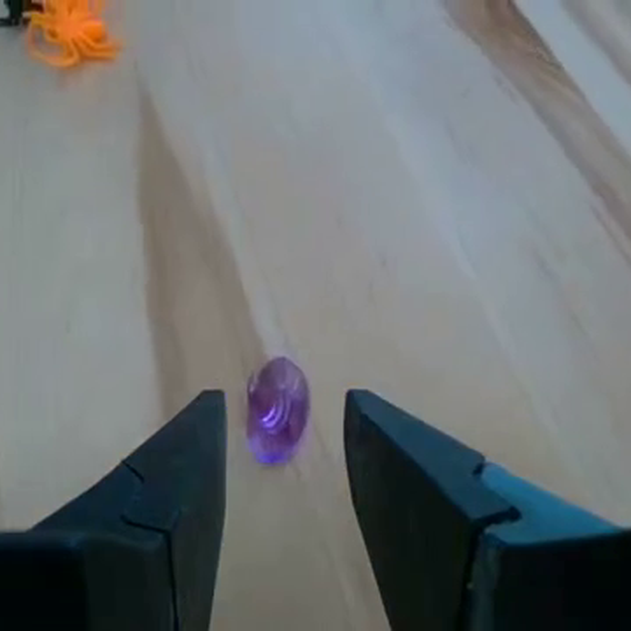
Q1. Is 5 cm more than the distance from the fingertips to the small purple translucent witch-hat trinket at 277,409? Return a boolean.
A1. True

